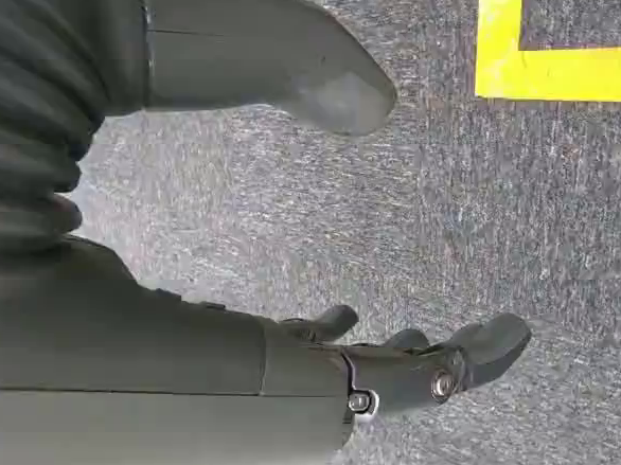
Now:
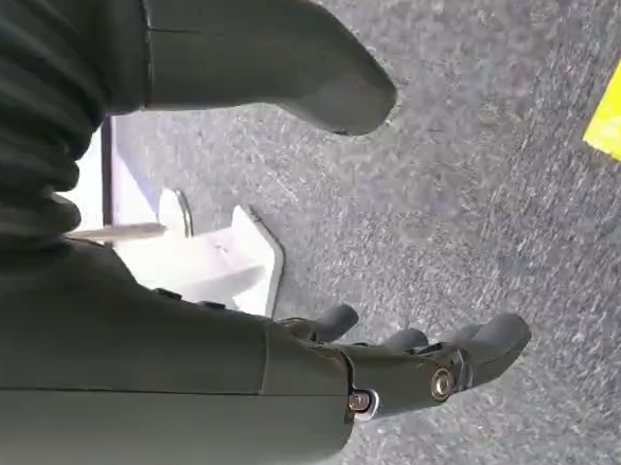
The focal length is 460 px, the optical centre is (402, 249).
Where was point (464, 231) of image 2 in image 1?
[405, 226]
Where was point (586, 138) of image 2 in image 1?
[477, 93]
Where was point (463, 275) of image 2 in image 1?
[420, 269]
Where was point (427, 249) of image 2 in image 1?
[377, 262]
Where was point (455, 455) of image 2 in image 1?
[481, 452]
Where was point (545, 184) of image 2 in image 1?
[459, 149]
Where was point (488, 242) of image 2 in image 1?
[429, 226]
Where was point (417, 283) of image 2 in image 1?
[380, 298]
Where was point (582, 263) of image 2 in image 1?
[519, 204]
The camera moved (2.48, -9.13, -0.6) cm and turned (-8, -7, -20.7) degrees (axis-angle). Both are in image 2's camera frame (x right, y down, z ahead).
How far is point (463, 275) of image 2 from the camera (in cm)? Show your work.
Match in image 1: (420, 269)
Lens distortion: small
With the camera's turn undone = (420, 269) rotated by (8, 7, 20.7) degrees = (479, 221)
Parallax in y = 221 - 275 = -54 px
Pixels from centre = 221 - 249 = -28 px
Depth = (focal length * move down - pixels from centre * move ahead) / parallax = (460 * (-9.13) - (-28) * (-0.6)) / (-54) = (-4199.8 - 16.8) / (-54) = -4216.6 / (-54) = 78.1 cm
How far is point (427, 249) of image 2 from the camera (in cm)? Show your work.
Match in image 1: (377, 262)
Lens distortion: small
With the camera's turn undone = (377, 262) rotated by (8, 7, 20.7) degrees = (441, 199)
Parallax in y = 199 - 249 = -50 px
Pixels from centre = 199 - 249 = -50 px
Depth = (focal length * move down - pixels from centre * move ahead) / parallax = (460 * (-9.13) - (-50) * (-0.6)) / (-50) = (-4199.8 - 30) / (-50) = -4229.8 / (-50) = 84.6 cm
